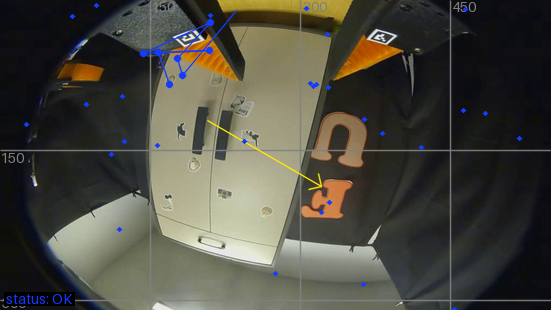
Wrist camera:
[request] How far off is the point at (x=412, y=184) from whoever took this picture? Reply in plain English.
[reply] I'd estimate 635 mm.
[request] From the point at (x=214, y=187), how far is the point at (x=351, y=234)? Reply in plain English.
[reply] They're about 986 mm apart.
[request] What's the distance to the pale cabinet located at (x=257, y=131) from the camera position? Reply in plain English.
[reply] 449 mm.
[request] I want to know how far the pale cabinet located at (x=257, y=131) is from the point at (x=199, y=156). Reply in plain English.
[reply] Roughly 194 mm in a straight line.
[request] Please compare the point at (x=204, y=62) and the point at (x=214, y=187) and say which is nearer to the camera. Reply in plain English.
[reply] Closer: the point at (x=204, y=62)
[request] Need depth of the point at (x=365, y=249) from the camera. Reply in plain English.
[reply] Approximately 1063 mm.
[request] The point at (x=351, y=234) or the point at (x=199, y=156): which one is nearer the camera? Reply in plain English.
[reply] The point at (x=199, y=156) is nearer.
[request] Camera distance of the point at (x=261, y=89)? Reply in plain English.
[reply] It's 421 mm away.
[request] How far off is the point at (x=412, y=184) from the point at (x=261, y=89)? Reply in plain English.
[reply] Roughly 828 mm.
